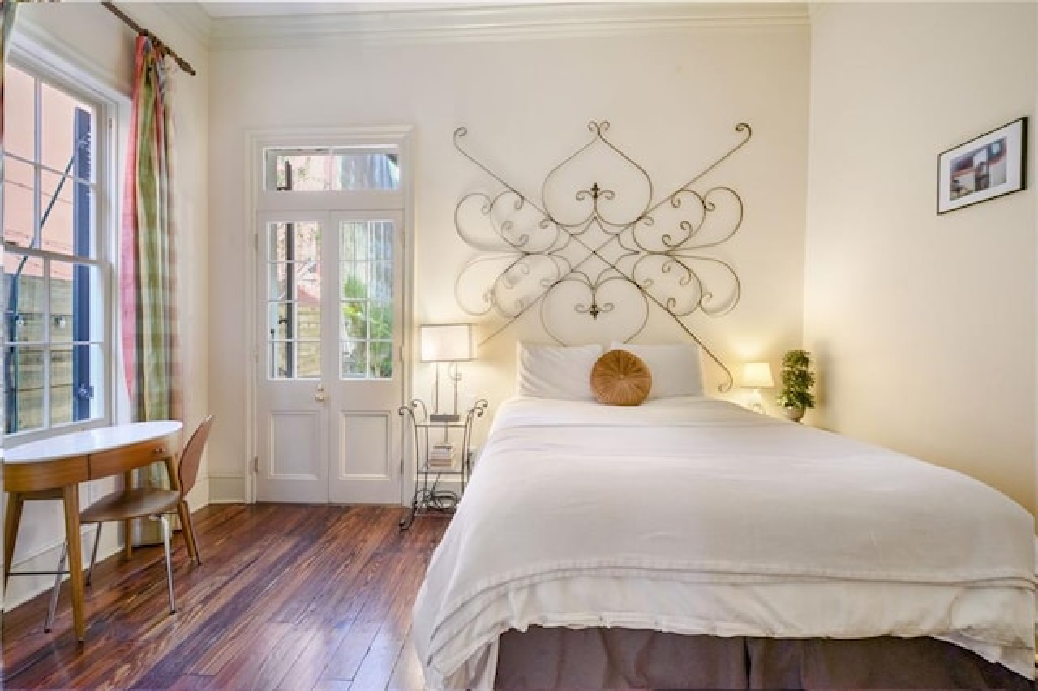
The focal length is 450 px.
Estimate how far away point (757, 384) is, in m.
3.000
